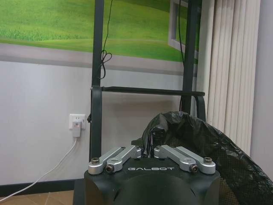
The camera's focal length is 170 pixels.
Question: Find the real distance, not the image one, between the spot at (163, 7) and the spot at (94, 29).
[a] 47.8 centimetres
[b] 77.0 centimetres
Answer: [a]

Question: Find the real distance, not the image one, between the spot at (103, 125) and the spot at (76, 167).
[a] 14.6 centimetres
[b] 28.2 centimetres
Answer: [b]

Question: Find the real distance, not the image one, between the spot at (254, 95) and the spot at (54, 84).
[a] 382.3 centimetres
[b] 680.7 centimetres
[c] 214.7 centimetres
[d] 120.6 centimetres
Answer: [d]

Question: In terms of distance to the camera, which is greater: the spot at (94, 29) or the spot at (103, 125)?
[a] the spot at (103, 125)
[b] the spot at (94, 29)
Answer: [a]

Question: Could you estimate how far the spot at (163, 7) is from the camera?
[a] 303.2 centimetres
[b] 100.1 centimetres
[c] 174.2 centimetres
[d] 527.8 centimetres
Answer: [b]

Question: Compare the depth of the spot at (254, 95) and the spot at (54, 84); which is closer to the camera?
[a] the spot at (54, 84)
[b] the spot at (254, 95)
Answer: [a]

Question: Is it more than 200 centimetres from the camera to the spot at (123, 121)?
[a] No
[b] Yes
Answer: [a]

Question: Give me the depth of the spot at (76, 167).
[a] 94.5 centimetres
[b] 151.3 centimetres
[c] 242.2 centimetres
[d] 387.9 centimetres
Answer: [a]

